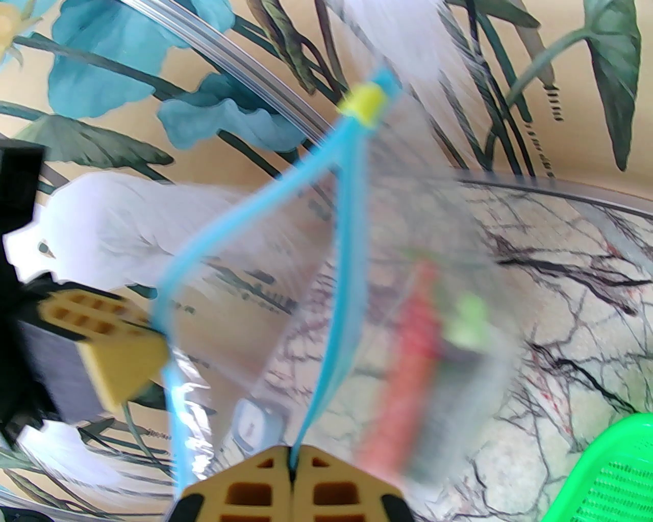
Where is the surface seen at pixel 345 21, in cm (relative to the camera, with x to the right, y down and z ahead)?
(6.0, -28.5, 32.0)

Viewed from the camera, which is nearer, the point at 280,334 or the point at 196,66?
the point at 196,66

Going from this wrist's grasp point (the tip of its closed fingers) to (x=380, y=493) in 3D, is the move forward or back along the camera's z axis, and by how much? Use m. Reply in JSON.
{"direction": "back", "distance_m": 0.031}

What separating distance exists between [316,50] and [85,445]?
0.783m

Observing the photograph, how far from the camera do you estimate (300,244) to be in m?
0.635

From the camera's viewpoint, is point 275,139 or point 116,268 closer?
point 116,268

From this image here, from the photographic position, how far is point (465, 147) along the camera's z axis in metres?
0.439

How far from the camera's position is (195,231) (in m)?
0.545

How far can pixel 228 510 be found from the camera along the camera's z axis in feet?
0.180

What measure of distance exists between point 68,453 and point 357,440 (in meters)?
0.549

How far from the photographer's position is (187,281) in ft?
1.828

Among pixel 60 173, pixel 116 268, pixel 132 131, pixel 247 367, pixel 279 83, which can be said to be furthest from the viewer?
pixel 247 367

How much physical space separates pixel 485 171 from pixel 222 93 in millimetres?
444

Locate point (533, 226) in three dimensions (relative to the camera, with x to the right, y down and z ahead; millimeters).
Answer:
(307, -48, 356)

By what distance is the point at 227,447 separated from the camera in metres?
0.581

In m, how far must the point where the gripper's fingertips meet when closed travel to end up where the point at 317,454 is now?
0.013

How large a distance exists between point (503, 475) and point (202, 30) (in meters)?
0.729

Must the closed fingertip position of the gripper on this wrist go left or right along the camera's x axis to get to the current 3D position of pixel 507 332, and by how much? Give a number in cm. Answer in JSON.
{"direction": "right", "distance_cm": 24.7}

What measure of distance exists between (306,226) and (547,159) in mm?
437

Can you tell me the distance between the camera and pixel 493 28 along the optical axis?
0.714 ft

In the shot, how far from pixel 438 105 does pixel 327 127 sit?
25.4 centimetres

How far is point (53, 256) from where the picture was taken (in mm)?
418

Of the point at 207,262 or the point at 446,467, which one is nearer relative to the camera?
the point at 446,467

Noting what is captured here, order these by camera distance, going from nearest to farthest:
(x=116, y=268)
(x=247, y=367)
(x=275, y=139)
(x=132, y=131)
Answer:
1. (x=132, y=131)
2. (x=116, y=268)
3. (x=275, y=139)
4. (x=247, y=367)

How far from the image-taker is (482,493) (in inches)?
10.37

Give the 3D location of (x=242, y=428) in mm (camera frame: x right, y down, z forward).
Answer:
(-88, 278, 527)

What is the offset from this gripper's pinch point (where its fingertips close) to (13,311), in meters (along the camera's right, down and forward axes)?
(-0.132, -0.027, 0.024)
